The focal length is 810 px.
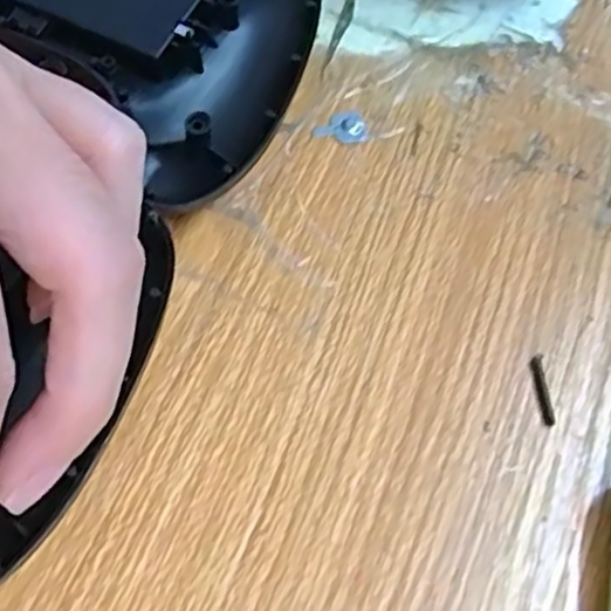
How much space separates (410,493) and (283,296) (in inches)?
1.95

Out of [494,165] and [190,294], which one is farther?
[494,165]

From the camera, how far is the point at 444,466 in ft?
0.59

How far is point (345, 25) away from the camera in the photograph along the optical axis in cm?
23.0

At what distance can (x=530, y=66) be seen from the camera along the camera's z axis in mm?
231

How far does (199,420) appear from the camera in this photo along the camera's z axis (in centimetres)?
17.7

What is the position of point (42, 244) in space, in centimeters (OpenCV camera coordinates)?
(-4.1, -1.0, 12.5)

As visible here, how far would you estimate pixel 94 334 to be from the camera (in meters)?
0.13

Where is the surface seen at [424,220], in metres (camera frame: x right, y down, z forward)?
(0.029, -0.022, 0.205)

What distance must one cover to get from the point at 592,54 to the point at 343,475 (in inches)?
5.72

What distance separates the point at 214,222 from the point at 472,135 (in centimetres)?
7.5

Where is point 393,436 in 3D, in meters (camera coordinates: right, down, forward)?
(0.018, 0.026, 0.181)

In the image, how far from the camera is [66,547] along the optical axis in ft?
0.54

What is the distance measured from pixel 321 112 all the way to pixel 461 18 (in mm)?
57

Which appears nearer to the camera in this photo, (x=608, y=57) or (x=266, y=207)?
(x=266, y=207)

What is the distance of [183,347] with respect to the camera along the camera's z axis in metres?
0.18

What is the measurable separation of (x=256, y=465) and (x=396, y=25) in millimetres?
132

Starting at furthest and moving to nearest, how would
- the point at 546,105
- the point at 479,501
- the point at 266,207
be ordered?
the point at 546,105, the point at 266,207, the point at 479,501

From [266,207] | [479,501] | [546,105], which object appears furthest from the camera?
[546,105]

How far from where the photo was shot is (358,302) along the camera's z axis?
0.634ft

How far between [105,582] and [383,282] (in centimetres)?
8.7

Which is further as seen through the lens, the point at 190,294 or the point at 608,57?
the point at 608,57

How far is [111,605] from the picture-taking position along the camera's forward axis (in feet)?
0.53
